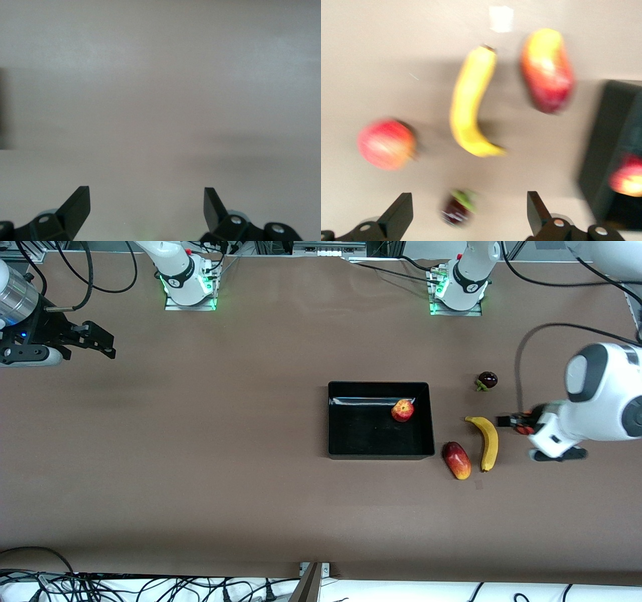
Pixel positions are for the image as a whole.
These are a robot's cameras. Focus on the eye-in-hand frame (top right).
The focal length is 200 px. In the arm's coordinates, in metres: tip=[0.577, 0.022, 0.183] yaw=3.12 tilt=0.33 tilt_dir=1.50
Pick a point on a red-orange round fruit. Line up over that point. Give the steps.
Red-orange round fruit: pixel (386, 144)
Going straight down, the gripper lands at: (478, 113)
Error right in the picture ≈ -0.138 m
Error up in the picture ≈ -0.024 m
Picture right, in the arm's axes = (cos(yaw), sin(yaw)) = (cos(3.12), sin(3.12)) = (-1.000, 0.022)
Picture up, in the arm's axes = (-sin(yaw), cos(yaw)) = (-0.022, -1.000)
Move = error right · picture right + error up · picture up = -0.138 · (-1.000, 0.022) + (-0.024) · (-0.022, -1.000) = (0.139, 0.021) m
New position = tip + move = (0.577, 0.022) + (0.139, 0.021) = (0.716, 0.043) m
Distance to move = √(0.139² + 0.021²) = 0.141 m
Lined up already (within 0.02 m)? 0.141 ≥ 0.02, so no
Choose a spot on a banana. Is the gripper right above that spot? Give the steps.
Banana: pixel (471, 105)
Going straight down, the gripper lands at: (478, 113)
Error right in the picture ≈ -0.009 m
Error up in the picture ≈ 0.028 m
Picture right, in the arm's axes = (cos(yaw), sin(yaw)) = (cos(3.12), sin(3.12)) = (-1.000, 0.022)
Picture up, in the arm's axes = (-sin(yaw), cos(yaw)) = (-0.022, -1.000)
Move = error right · picture right + error up · picture up = -0.009 · (-1.000, 0.022) + 0.028 · (-0.022, -1.000) = (0.008, -0.028) m
New position = tip + move = (0.577, 0.022) + (0.008, -0.028) = (0.585, -0.006) m
Distance to move = √(0.008² + (-0.028)²) = 0.029 m
Lined up (within 0.02 m)? 0.029 ≥ 0.02, so no
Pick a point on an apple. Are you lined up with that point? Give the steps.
Apple: pixel (627, 177)
Going straight down, the gripper lands at: (478, 113)
Error right in the picture ≈ 0.248 m
Error up in the picture ≈ -0.093 m
Picture right, in the arm's axes = (cos(yaw), sin(yaw)) = (cos(3.12), sin(3.12)) = (-1.000, 0.022)
Picture up, in the arm's axes = (-sin(yaw), cos(yaw)) = (-0.022, -1.000)
Move = error right · picture right + error up · picture up = 0.248 · (-1.000, 0.022) + (-0.093) · (-0.022, -1.000) = (-0.246, 0.098) m
New position = tip + move = (0.577, 0.022) + (-0.246, 0.098) = (0.331, 0.120) m
Distance to move = √((-0.246)² + 0.098²) = 0.265 m
Lined up (within 0.02 m)? 0.265 ≥ 0.02, so no
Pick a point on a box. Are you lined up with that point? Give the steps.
Box: pixel (609, 150)
Going straight down, the gripper lands at: (478, 113)
Error right in the picture ≈ 0.197 m
Error up in the picture ≈ -0.035 m
Picture right, in the arm's axes = (cos(yaw), sin(yaw)) = (cos(3.12), sin(3.12)) = (-1.000, 0.022)
Picture up, in the arm's axes = (-sin(yaw), cos(yaw)) = (-0.022, -1.000)
Move = error right · picture right + error up · picture up = 0.197 · (-1.000, 0.022) + (-0.035) · (-0.022, -1.000) = (-0.196, 0.039) m
New position = tip + move = (0.577, 0.022) + (-0.196, 0.039) = (0.381, 0.061) m
Distance to move = √((-0.196)² + 0.039²) = 0.200 m
Lined up (within 0.02 m)? 0.200 ≥ 0.02, so no
